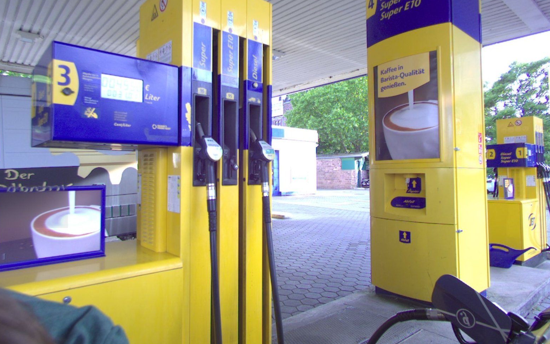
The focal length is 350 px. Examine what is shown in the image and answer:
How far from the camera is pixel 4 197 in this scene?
4171 mm

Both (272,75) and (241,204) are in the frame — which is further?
(241,204)

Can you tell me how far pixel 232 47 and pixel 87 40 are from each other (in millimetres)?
677

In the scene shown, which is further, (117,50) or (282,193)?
(282,193)

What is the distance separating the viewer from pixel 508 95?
2448 centimetres

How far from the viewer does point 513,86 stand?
25.1 meters

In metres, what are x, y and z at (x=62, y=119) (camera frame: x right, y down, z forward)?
(-0.77, -0.18, 1.21)

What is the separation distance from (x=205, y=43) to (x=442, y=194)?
2661 millimetres

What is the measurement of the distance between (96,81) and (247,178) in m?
9.69

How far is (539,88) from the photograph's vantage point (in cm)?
2633

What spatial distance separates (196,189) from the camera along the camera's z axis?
67.0 ft

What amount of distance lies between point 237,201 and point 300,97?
101 ft

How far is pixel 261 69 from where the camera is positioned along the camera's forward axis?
2.01 metres

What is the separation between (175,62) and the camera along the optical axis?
1.58 m

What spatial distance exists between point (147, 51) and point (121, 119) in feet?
0.94

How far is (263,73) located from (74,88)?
0.86m

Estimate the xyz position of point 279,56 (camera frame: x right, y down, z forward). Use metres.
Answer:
(0.02, -0.60, 1.90)

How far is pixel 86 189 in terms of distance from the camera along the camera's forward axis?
4736mm

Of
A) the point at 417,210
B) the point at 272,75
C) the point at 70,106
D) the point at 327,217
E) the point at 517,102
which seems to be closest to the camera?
the point at 70,106

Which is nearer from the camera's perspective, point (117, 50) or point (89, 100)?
point (89, 100)

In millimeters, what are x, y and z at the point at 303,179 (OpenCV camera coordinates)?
(1956, 487, 25007)

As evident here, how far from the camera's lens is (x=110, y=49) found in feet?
3.91

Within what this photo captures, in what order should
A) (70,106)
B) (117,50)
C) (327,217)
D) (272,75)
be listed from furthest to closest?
(327,217), (272,75), (117,50), (70,106)
